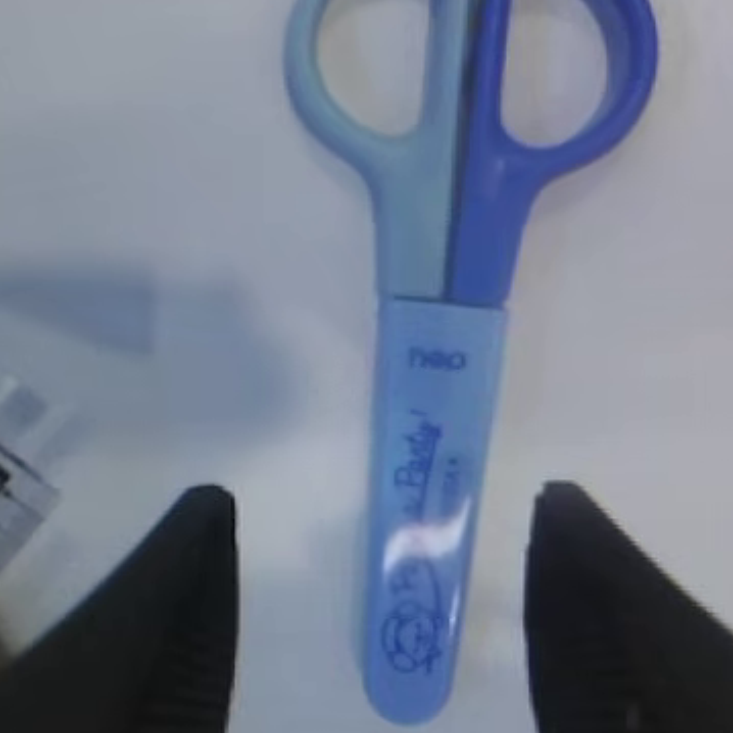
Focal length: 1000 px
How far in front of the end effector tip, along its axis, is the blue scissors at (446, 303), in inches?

1.6 in.

